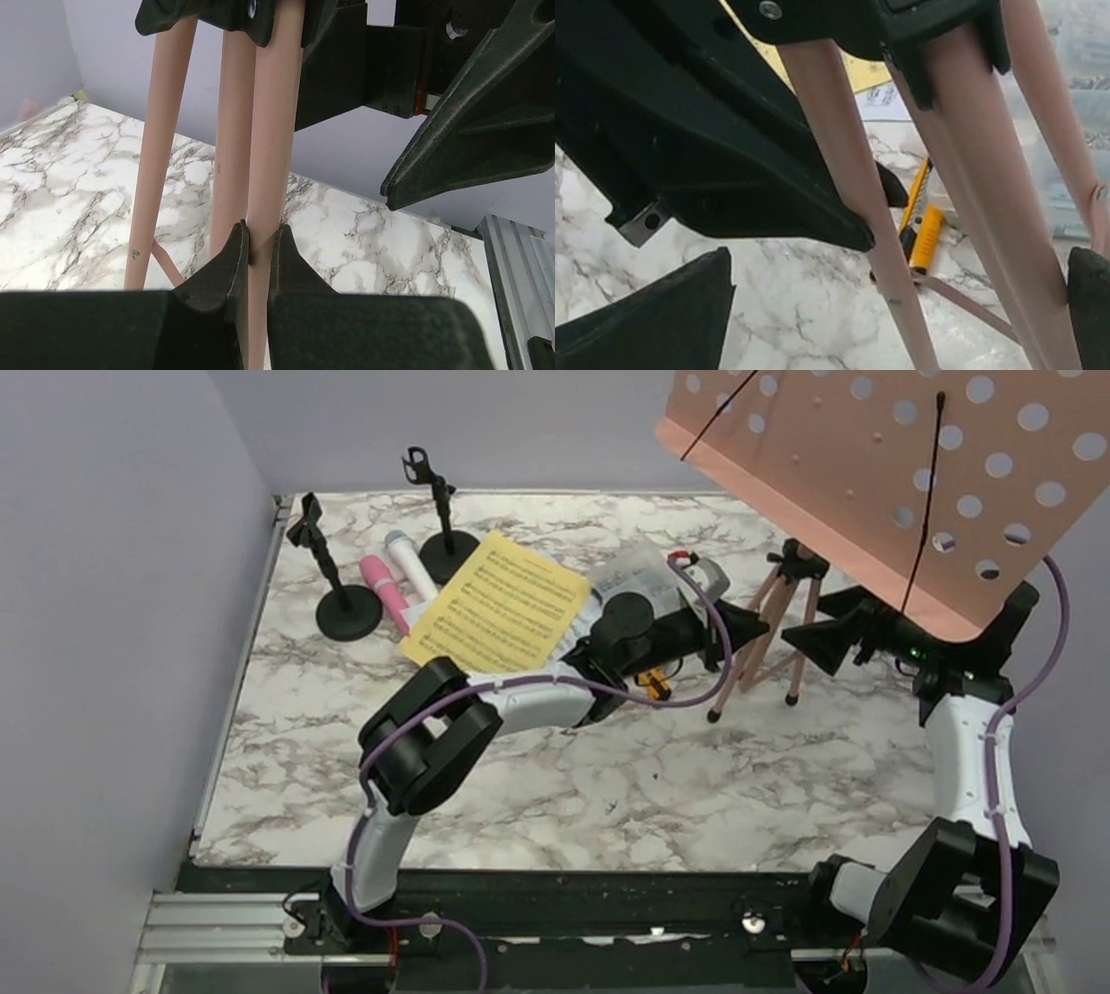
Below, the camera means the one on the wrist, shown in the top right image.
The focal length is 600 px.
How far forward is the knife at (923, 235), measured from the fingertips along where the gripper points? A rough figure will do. 16 centimetres
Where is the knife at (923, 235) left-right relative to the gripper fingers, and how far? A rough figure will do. 1 centimetre right
